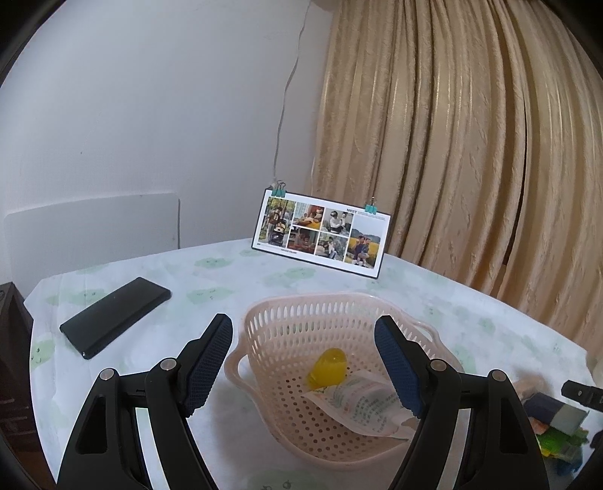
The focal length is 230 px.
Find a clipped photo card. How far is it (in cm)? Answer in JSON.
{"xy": [306, 228], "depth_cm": 50.6}
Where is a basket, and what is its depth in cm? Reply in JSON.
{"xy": [285, 334], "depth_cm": 21.5}
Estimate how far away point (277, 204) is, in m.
0.516
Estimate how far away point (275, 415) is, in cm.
16.1
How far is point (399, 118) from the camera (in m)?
0.814
